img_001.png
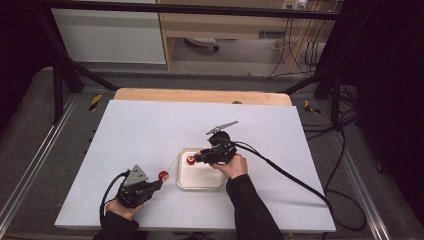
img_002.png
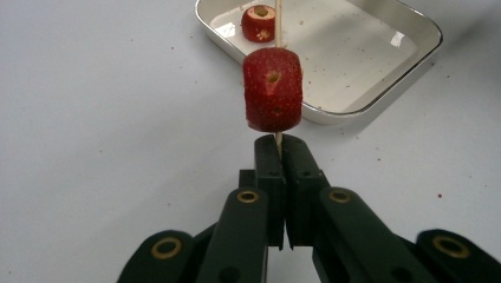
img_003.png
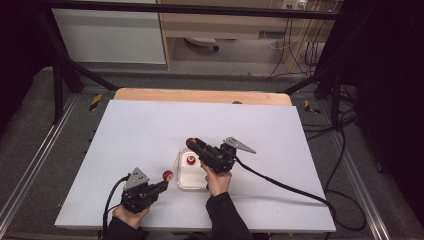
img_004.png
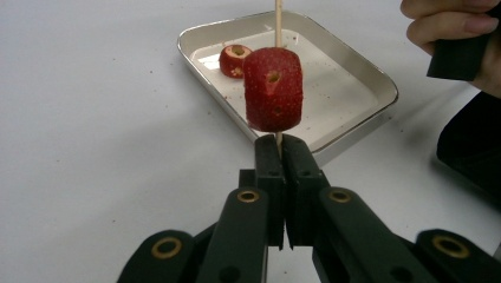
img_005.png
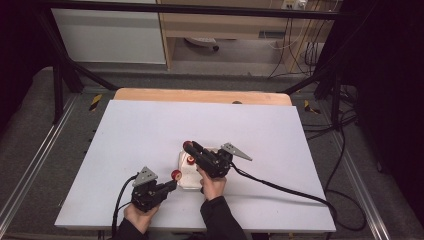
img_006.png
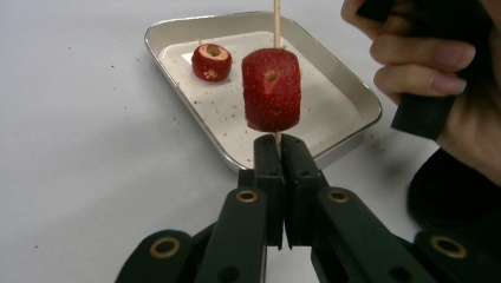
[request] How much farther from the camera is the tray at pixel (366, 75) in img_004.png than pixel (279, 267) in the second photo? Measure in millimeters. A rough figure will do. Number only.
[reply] 122
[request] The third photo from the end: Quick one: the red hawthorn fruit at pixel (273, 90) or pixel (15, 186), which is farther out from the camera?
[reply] pixel (15, 186)
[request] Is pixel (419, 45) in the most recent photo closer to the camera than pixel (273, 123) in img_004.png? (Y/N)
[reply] N
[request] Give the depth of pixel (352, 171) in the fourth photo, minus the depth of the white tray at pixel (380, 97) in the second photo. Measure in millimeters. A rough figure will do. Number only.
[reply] 26
